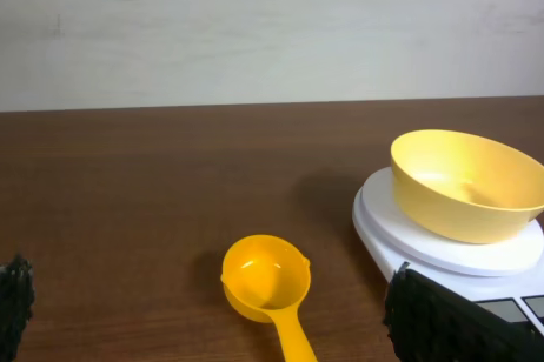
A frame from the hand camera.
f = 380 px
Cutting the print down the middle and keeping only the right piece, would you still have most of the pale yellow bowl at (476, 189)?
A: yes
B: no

A: yes

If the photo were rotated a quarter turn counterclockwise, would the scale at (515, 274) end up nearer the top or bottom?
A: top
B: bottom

A: top

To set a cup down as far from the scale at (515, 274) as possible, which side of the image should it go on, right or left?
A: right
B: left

B: left

